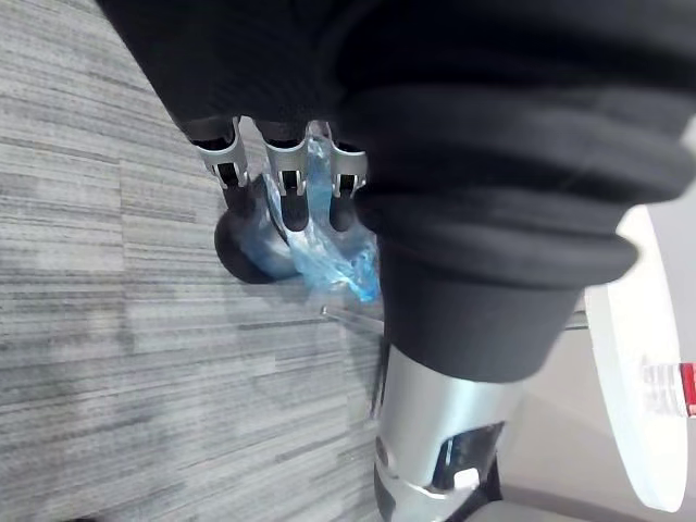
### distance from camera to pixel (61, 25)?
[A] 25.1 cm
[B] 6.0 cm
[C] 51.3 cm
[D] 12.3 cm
C

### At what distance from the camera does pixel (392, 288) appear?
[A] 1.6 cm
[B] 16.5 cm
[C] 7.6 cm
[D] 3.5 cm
C

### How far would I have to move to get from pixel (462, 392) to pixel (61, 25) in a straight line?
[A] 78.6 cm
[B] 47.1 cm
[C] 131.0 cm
A

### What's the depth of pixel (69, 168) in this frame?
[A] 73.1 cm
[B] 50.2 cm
B

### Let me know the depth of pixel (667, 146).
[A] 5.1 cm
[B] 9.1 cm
A

